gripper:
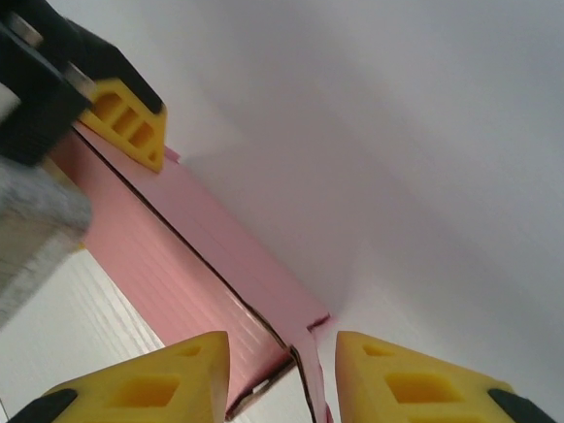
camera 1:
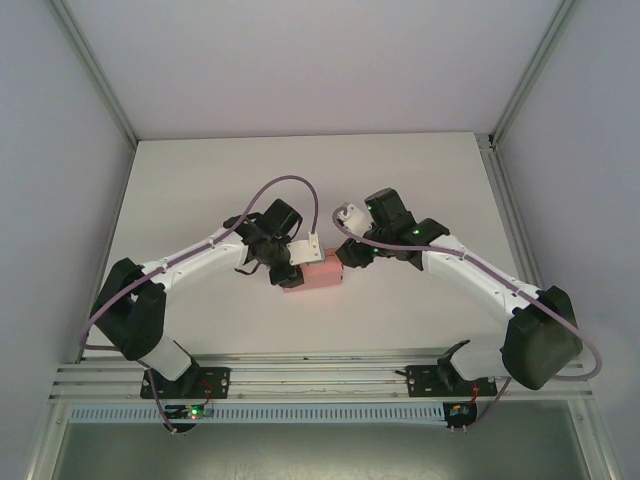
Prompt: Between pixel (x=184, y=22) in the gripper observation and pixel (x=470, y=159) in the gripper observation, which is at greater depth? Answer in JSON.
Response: {"answer": "pixel (x=184, y=22) in the gripper observation"}

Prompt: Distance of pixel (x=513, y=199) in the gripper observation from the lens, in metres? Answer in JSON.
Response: {"answer_m": 0.226}

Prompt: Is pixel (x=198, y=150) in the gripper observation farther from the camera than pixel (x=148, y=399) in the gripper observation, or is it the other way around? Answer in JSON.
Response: {"answer": "pixel (x=198, y=150) in the gripper observation"}

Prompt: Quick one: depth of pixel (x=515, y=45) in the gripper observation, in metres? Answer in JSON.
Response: {"answer_m": 0.246}

